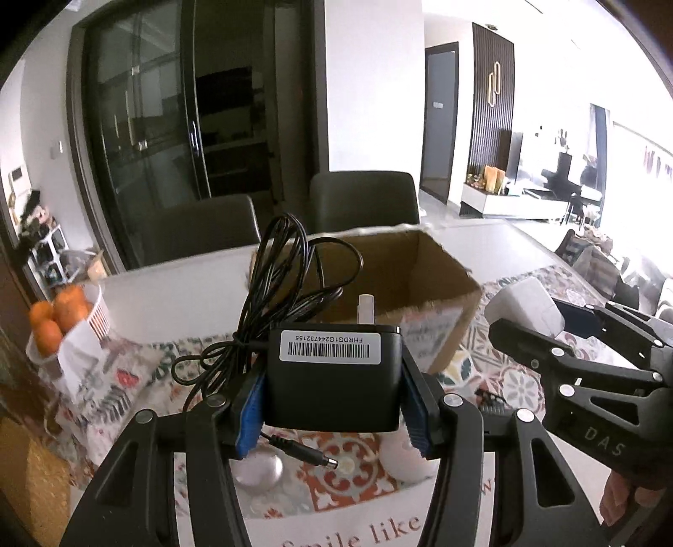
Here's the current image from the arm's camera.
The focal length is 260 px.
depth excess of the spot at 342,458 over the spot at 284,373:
16.0cm.
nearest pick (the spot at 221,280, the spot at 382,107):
The spot at 221,280.
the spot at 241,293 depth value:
49.3cm.
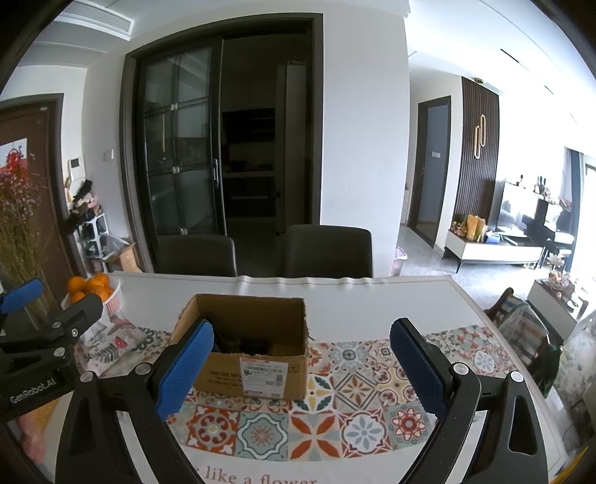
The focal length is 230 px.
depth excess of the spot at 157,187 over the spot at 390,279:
74.8cm.
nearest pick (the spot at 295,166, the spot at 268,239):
The spot at 295,166.
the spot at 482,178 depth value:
207.8cm.
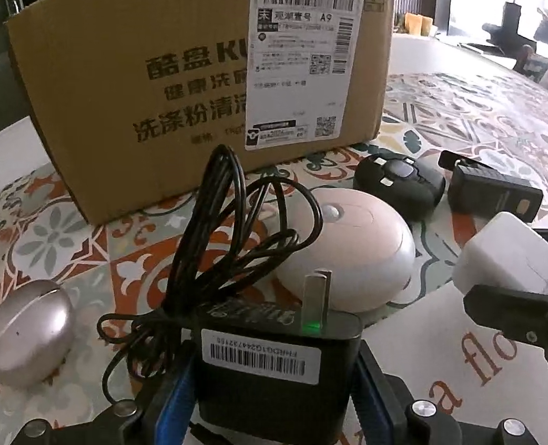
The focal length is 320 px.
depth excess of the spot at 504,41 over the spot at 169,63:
245.6cm.
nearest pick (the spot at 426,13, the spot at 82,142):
The spot at 82,142.
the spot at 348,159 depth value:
24.0cm.
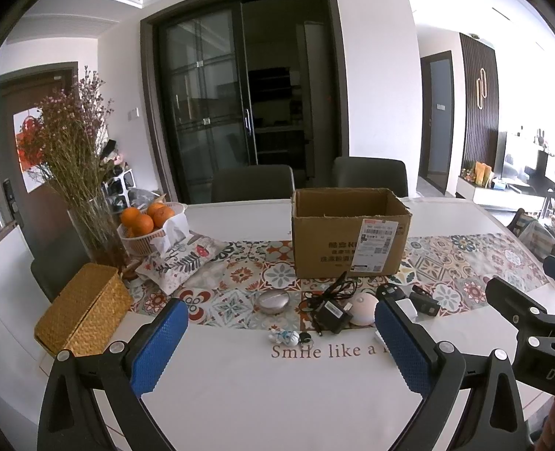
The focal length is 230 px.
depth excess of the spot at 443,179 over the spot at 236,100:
136.0cm.
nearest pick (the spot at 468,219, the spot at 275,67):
The spot at 468,219.
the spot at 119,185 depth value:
162.0cm.
